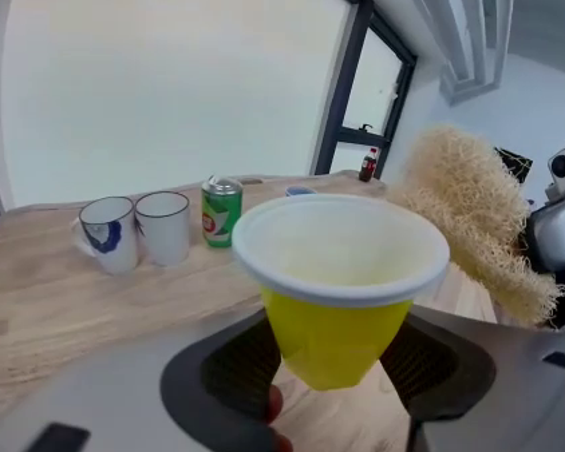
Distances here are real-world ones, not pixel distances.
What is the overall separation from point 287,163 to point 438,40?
62.66 inches

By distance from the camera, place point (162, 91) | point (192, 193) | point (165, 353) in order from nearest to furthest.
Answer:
point (165, 353) → point (192, 193) → point (162, 91)

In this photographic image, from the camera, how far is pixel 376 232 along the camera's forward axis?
7.4 centimetres

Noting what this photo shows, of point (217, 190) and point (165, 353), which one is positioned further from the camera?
point (217, 190)

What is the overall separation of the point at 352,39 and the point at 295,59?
0.436 meters

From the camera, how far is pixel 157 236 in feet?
0.872

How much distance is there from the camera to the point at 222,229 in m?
0.327

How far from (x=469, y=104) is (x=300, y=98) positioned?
243.4 cm

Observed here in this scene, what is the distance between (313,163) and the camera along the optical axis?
131.6cm

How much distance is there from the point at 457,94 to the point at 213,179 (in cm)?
312.5

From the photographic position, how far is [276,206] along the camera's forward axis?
0.077 meters

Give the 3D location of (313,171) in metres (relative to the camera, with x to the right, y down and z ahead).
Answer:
(0.208, -0.371, 1.337)

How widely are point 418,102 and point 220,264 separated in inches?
83.59

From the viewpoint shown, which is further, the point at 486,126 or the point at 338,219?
the point at 486,126

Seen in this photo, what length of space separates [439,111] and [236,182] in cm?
252.7

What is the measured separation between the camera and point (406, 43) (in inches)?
42.95

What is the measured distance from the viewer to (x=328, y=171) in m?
1.313

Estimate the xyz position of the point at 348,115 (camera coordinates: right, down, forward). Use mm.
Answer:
(456, -801, 1274)

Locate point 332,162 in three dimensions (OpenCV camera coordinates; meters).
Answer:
(0.364, -0.474, 1.421)

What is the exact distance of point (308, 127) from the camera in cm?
114.6

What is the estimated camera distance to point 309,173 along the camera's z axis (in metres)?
1.365

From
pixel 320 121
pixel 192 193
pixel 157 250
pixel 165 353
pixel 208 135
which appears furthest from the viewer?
pixel 320 121

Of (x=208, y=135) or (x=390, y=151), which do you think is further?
(x=390, y=151)
